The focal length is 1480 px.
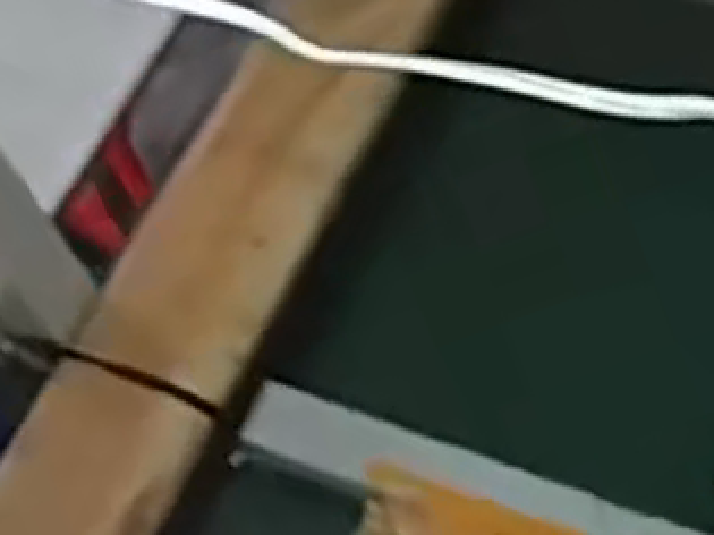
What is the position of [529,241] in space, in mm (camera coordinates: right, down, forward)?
(100, -15, 855)

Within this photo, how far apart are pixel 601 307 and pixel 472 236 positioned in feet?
0.29

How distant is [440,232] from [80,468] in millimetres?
241

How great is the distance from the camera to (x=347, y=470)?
2.766ft

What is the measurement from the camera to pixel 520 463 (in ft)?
2.75

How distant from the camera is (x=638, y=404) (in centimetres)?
82.3

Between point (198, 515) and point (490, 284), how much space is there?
21.1 centimetres

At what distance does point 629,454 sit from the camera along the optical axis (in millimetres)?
819

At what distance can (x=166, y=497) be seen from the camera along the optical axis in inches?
32.86

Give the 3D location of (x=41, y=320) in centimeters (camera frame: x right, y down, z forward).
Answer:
(-17.4, 3.0, 85.6)

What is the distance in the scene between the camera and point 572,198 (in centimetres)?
84.3

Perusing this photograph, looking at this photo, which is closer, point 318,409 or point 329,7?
point 318,409

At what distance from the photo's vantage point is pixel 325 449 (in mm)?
854

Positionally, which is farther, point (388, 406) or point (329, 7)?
point (329, 7)

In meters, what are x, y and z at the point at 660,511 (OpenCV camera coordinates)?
(0.166, 0.134, 0.798)

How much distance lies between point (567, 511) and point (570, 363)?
0.09 metres

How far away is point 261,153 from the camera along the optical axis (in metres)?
0.92

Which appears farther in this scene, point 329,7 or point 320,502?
point 329,7

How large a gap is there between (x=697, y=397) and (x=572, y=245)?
0.11 metres

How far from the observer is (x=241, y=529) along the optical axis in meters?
0.84

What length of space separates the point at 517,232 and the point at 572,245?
0.111 ft
